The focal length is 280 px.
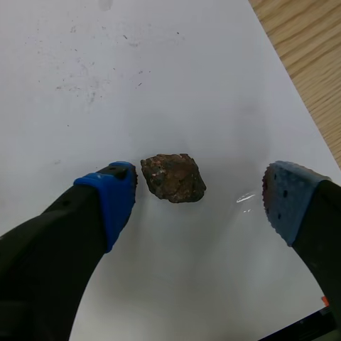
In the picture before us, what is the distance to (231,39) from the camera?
0.103 meters

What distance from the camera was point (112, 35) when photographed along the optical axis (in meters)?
0.104

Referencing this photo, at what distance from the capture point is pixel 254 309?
152 millimetres

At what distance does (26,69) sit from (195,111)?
0.068 meters

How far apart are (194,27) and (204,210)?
0.076m

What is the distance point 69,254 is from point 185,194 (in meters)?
0.045

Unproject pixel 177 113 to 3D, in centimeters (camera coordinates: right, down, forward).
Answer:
(0.3, -2.3, 11.4)

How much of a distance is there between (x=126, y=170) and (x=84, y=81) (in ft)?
0.125

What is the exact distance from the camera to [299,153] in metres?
0.118

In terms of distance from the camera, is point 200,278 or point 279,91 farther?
point 200,278

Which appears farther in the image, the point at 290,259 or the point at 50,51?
the point at 290,259

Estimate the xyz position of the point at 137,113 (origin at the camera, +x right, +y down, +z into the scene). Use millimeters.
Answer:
(-13, -23, 114)

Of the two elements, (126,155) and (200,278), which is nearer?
(126,155)

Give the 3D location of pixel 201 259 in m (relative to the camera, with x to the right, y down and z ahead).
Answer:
(0.016, 0.045, 0.140)

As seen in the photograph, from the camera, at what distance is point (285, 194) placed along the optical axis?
0.112 m

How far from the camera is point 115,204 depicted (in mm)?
112

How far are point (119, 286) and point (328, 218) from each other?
0.108 meters

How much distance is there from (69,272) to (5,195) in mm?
63

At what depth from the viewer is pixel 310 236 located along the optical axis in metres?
0.098

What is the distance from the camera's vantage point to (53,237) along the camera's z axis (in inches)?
3.14

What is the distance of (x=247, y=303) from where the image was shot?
0.494 feet
